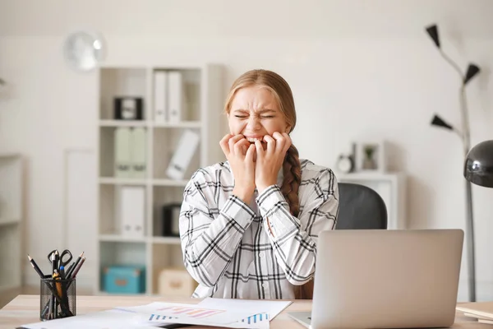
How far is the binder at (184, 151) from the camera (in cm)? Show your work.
Edges: (193, 131), (172, 179)
True size ≈ 34.1 cm
Size in pixels = √((193 − 172)² + (179 − 131)²) = 52 px
Focal length ≈ 700 px
Distance from the camera = focal length × true size ÷ size in pixels = 700 × 34.1 ÷ 52 = 459.0 cm
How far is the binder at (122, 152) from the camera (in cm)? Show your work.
Edges: (122, 127), (122, 177)
True size ≈ 32.4 cm
Size in pixels = 177 − 127 = 50 px
Distance from the camera = focal length × true size ÷ size in pixels = 700 × 32.4 ÷ 50 = 453.6 cm
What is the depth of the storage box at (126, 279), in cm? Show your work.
Edges: (102, 279), (145, 279)
True size ≈ 28.5 cm
Size in pixels = 145 − 102 = 43 px
Distance from the camera = focal length × true size ÷ size in pixels = 700 × 28.5 ÷ 43 = 464.0 cm
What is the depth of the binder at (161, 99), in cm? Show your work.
Edges: (160, 70), (160, 122)
True size ≈ 33.1 cm
Size in pixels = 122 − 70 = 52 px
Distance from the camera = focal length × true size ÷ size in pixels = 700 × 33.1 ÷ 52 = 445.6 cm
